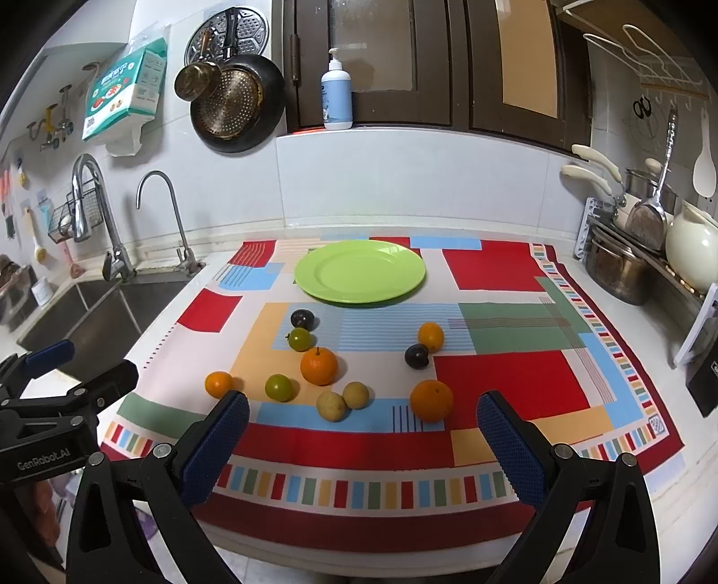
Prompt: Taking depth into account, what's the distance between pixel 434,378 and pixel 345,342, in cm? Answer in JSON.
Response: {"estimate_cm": 11.6}

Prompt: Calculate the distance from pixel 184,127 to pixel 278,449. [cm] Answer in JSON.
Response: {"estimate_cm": 66.6}

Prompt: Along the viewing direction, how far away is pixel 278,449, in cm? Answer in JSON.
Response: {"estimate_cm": 21.8}

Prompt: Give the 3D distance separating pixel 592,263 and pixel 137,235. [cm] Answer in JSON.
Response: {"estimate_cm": 119.3}

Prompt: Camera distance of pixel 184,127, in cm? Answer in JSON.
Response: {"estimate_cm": 42.7}

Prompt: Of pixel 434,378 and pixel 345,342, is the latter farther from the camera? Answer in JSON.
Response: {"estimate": true}

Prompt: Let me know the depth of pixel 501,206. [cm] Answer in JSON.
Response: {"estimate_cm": 51.9}

